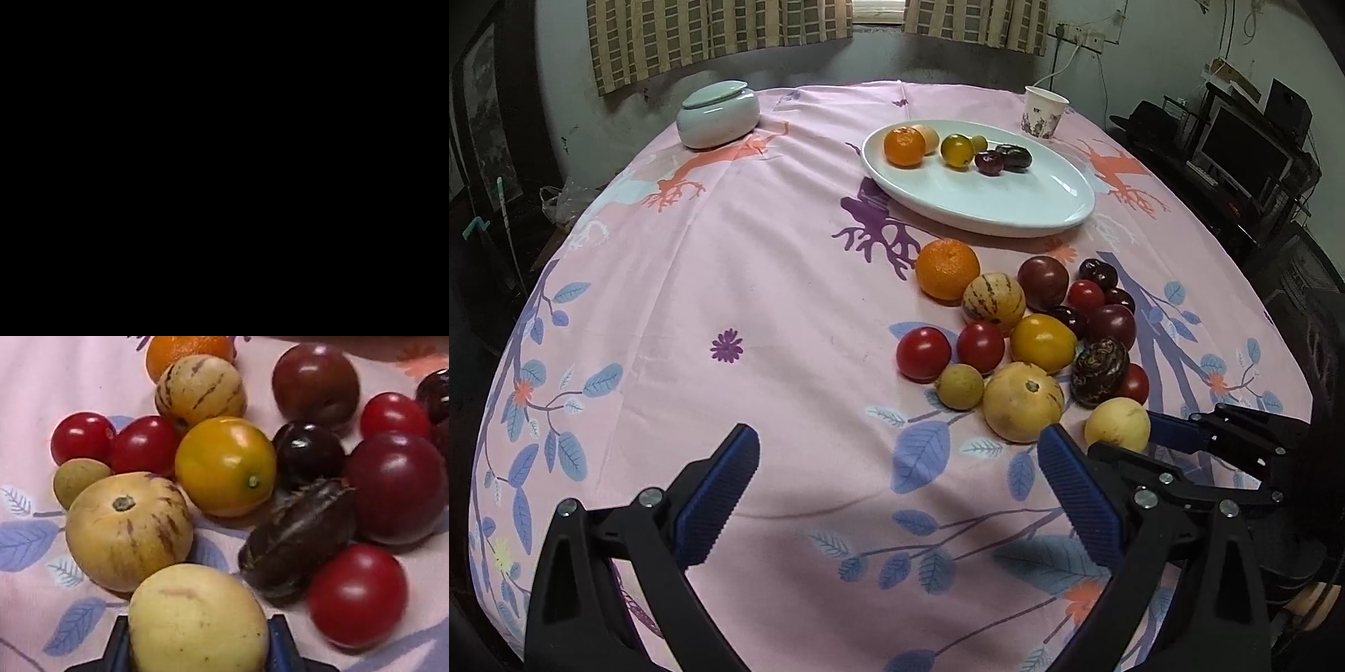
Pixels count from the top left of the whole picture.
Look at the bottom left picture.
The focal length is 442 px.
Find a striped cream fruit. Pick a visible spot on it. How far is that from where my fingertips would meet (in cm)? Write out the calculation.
Where the fingertips would meet: at (207, 638), depth ≈ 12.9 cm
Striped cream fruit: at (201, 391), depth ≈ 17.4 cm
Forward = object depth - fingertip depth = 17.4 - 12.9 = 4.5 cm
Right of the fingertips ≈ -0.2 cm
Down from the fingertips ≈ -8.7 cm
Total distance = sqrt(forward^2 + right^2 + down^2) = sqrt(4.5^2 + (-0.2)^2 + (-8.7)^2) = 9.8 cm
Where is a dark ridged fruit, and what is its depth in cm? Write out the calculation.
Position in the image: (298, 537)
Edge pixels: (273, 513), (327, 561)
Apparent size = sqrt((327 - 273)^2 + (561 - 513)^2) = 72 px
Actual size ≈ 2.2 cm
Distance from the camera = focal length * actual size / apparent size = 442 * 2.2 / 72 = 13.5 cm
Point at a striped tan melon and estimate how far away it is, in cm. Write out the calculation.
Position in the image: (130, 529)
Edge pixels: (74, 560), (184, 495)
Apparent size = sqrt((184 - 74)^2 + (560 - 495)^2) = 128 px
Actual size ≈ 4.5 cm
Distance from the camera = focal length * actual size / apparent size = 442 * 4.5 / 128 = 15.5 cm
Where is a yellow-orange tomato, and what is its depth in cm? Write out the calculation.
Position in the image: (224, 465)
Edge pixels: (196, 424), (258, 508)
Apparent size = sqrt((258 - 196)^2 + (508 - 424)^2) = 104 px
Actual size ≈ 3.9 cm
Distance from the camera = focal length * actual size / apparent size = 442 * 3.9 / 104 = 16.6 cm
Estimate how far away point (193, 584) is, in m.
0.105
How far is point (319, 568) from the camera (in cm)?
12.8
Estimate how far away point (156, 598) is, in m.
0.105
